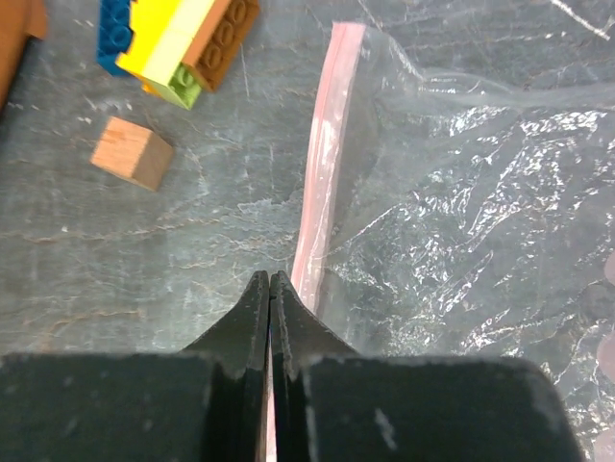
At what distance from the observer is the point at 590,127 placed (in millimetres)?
220

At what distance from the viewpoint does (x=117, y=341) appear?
0.773 feet

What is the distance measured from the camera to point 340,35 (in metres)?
0.21

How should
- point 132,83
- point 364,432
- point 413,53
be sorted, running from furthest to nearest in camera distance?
point 132,83, point 413,53, point 364,432

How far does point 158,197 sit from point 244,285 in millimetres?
78

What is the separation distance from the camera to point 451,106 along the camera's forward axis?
23.3 centimetres

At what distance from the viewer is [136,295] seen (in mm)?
239

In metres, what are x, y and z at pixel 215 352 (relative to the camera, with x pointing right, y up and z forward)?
(-0.017, -0.023, 0.077)

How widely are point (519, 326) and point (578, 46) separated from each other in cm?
15.0

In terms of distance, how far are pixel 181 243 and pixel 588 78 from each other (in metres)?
0.24

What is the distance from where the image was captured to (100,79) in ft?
0.90

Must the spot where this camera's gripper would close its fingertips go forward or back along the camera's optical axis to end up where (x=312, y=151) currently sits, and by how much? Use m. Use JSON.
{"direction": "forward", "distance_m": 0.064}

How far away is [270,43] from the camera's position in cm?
25.7

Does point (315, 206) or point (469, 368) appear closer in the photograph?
point (469, 368)

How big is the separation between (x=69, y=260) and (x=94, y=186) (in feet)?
0.16

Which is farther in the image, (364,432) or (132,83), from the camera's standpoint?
(132,83)

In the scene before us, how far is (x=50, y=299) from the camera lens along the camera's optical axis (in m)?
0.25

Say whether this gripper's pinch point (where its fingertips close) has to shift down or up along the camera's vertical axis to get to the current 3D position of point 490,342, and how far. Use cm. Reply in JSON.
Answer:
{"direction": "down", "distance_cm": 3.6}

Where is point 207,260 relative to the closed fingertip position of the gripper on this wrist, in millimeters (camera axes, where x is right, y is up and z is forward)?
(-45, 0, 88)

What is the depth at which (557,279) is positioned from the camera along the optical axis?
0.21 metres

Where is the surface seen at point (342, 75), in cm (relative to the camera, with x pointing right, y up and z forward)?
(1.7, 7.7, 20.8)

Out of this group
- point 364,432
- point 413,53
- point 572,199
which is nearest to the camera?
point 364,432

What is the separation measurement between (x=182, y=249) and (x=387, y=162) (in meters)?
0.13

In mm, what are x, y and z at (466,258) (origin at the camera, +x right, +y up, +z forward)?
(80, -14, 216)

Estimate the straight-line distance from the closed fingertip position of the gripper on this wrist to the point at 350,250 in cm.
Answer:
8.5

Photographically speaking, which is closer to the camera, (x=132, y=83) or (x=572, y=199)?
(x=572, y=199)

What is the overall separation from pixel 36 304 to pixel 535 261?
286mm
